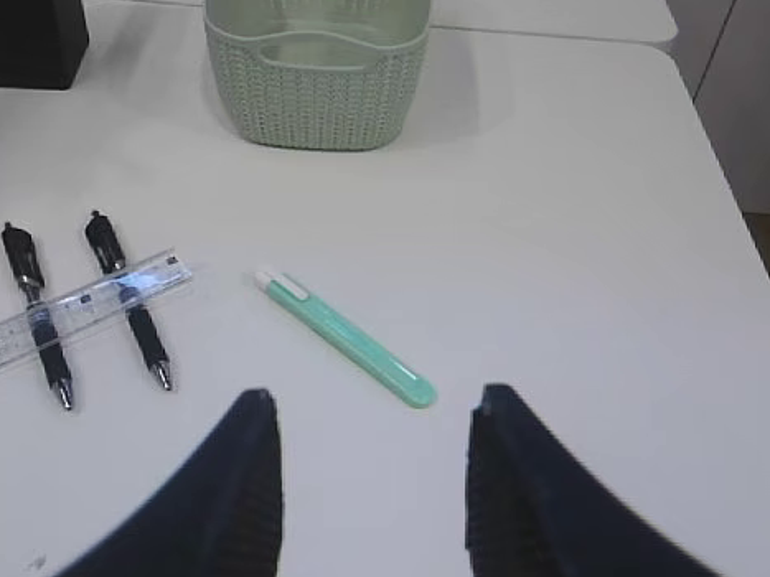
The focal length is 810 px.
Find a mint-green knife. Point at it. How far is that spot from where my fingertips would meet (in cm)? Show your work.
Where the fingertips would meet: at (370, 410), depth ≈ 12.1 cm
Mint-green knife: at (345, 337), depth ≈ 44.4 cm
Forward = object depth − fingertip depth = 44.4 − 12.1 = 32.3 cm
Right of the fingertips ≈ -1.7 cm
Down from the fingertips ≈ 2.8 cm
Straight-line distance = √(forward² + right² + down²) = √(32.3² + (-1.7)² + 2.8²) = 32.5 cm
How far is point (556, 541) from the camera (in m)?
0.078
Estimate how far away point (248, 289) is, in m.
0.478
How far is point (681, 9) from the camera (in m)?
1.372
